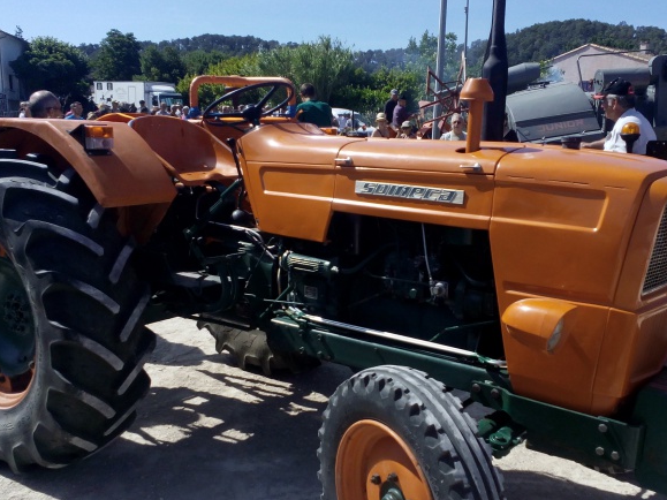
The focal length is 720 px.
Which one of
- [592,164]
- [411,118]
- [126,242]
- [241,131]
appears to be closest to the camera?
[592,164]

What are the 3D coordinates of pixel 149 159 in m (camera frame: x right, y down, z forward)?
(-0.86, -0.42, 3.44)

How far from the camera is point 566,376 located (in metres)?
2.36

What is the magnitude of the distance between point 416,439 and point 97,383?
5.11ft

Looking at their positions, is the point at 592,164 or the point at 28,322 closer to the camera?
the point at 592,164

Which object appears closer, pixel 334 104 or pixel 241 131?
pixel 241 131

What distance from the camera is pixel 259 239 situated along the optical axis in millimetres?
3437

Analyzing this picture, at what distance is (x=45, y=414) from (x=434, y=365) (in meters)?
1.72

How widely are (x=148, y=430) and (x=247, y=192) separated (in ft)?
4.95

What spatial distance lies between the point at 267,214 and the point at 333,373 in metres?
1.89

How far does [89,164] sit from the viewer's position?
3201 mm

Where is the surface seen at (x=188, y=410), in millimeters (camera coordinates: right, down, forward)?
(-857, 952, 4264)

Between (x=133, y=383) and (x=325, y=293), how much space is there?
0.96 m

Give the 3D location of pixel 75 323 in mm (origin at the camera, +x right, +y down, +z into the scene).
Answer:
(-1092, 311, 3089)

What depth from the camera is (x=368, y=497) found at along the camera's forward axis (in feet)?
8.57

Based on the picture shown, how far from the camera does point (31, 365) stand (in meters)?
3.52

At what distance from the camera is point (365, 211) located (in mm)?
2860

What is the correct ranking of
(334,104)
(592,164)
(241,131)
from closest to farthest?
(592,164), (241,131), (334,104)

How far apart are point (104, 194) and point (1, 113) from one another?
54805mm

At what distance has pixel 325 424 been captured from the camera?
2.63 meters

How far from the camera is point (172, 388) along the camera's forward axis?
4587 millimetres

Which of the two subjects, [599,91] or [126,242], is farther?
[599,91]

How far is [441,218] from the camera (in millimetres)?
2613
